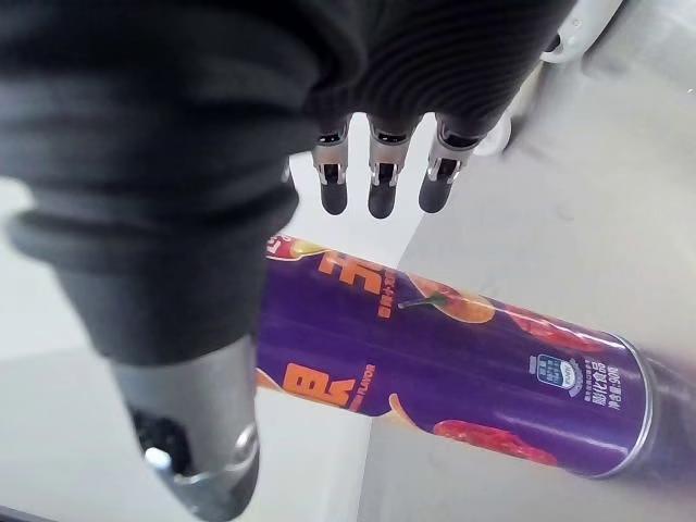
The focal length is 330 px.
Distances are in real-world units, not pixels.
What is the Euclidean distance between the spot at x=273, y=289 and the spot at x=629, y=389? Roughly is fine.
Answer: About 15 centimeters.
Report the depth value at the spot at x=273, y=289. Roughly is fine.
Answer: About 12 centimeters.
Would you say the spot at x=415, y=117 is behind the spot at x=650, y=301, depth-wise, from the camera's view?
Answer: No.
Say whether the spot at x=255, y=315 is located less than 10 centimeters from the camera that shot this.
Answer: Yes.
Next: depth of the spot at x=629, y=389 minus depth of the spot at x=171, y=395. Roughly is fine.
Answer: About 7 centimeters.
